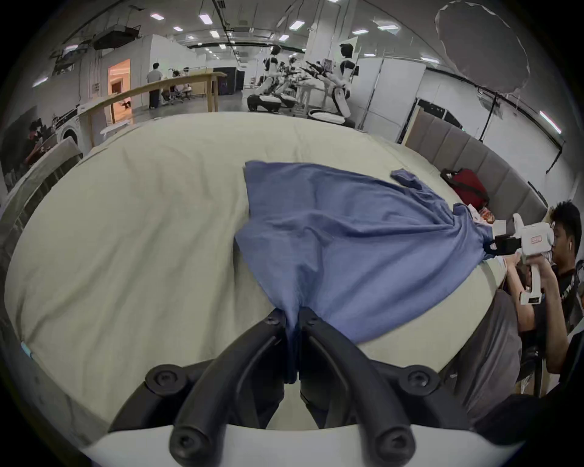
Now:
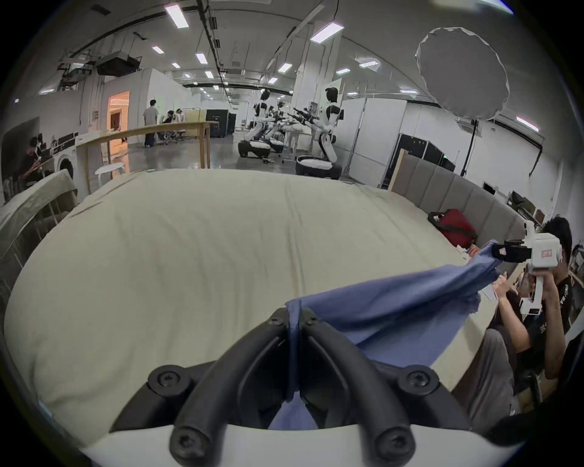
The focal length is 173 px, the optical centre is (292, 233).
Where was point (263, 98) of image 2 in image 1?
[273, 53]
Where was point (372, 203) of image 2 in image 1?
[384, 149]
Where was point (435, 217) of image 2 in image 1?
[448, 174]
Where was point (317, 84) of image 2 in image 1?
[332, 42]
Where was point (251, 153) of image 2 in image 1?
[261, 107]
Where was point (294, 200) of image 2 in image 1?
[303, 134]
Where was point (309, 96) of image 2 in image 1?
[323, 53]
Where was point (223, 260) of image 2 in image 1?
[227, 168]
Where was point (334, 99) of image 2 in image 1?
[349, 55]
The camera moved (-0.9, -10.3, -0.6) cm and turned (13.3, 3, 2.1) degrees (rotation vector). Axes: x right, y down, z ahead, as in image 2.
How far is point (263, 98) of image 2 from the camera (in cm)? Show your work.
In image 1: (273, 53)
Lens distortion: too large to triangulate
Estimated depth ≈ 284.8 cm
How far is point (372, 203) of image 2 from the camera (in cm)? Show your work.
In image 1: (384, 149)
Lens distortion: too large to triangulate
Estimated depth ≈ 85.3 cm
